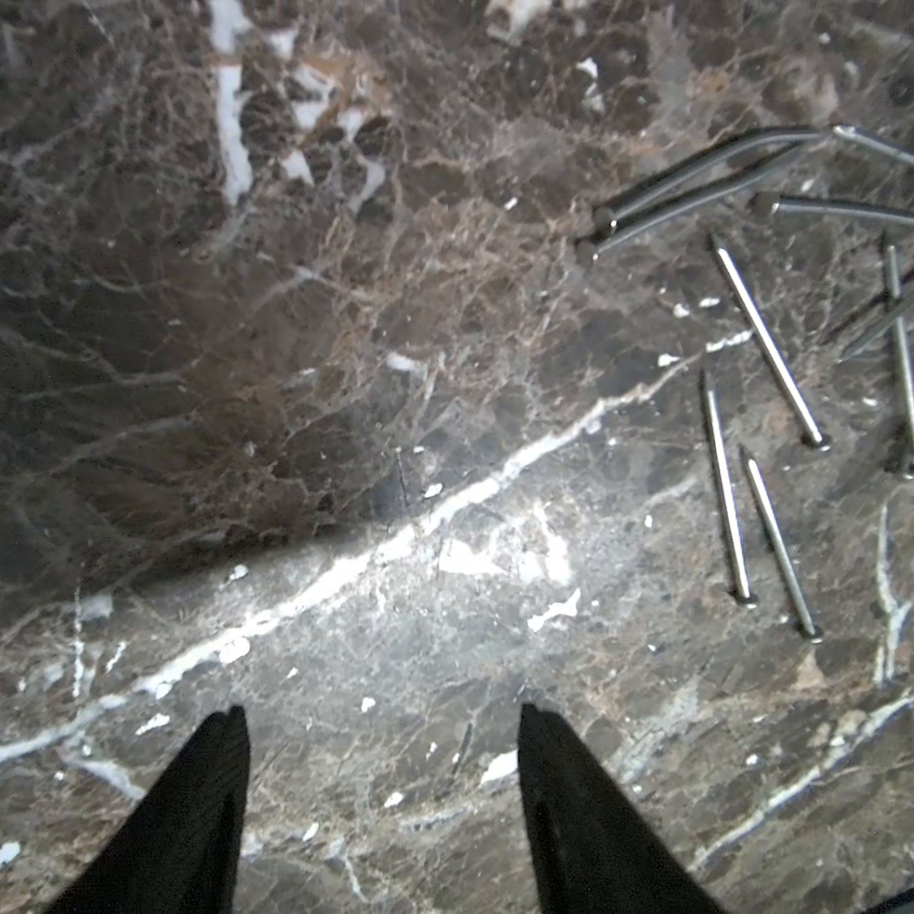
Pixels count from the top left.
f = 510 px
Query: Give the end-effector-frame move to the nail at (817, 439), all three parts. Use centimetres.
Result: 13.5 cm to the right; 1.7 cm up; 8.1 cm forward
